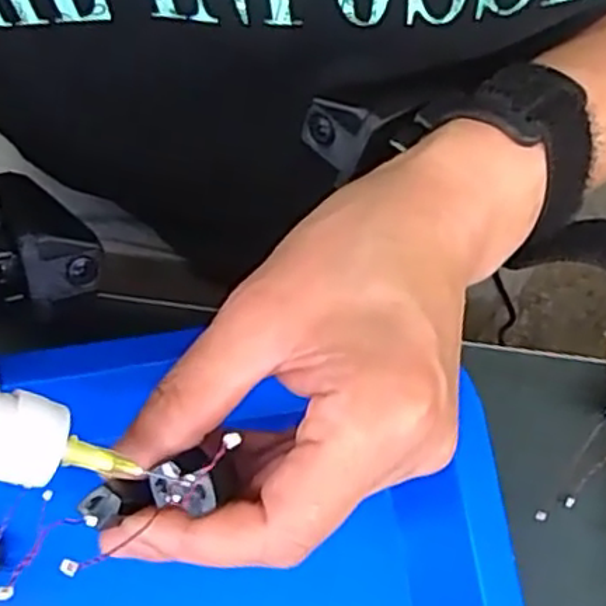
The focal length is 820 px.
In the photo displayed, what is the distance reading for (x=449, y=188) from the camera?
0.791 ft

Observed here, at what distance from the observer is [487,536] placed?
25.9 cm

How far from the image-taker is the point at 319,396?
0.204m

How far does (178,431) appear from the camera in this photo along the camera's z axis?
212 mm

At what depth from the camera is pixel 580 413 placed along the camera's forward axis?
320 millimetres

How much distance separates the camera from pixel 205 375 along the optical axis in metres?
0.216

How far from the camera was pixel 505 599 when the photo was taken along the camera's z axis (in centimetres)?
25.2

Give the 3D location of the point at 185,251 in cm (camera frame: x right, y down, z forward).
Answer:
(-6.7, -2.7, 47.2)

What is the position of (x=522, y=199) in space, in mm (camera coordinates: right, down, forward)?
(68, -30, 261)

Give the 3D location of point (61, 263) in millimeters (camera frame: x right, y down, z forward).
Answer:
(-83, -13, 282)

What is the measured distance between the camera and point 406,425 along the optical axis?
196 mm

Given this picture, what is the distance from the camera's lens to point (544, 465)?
317 millimetres
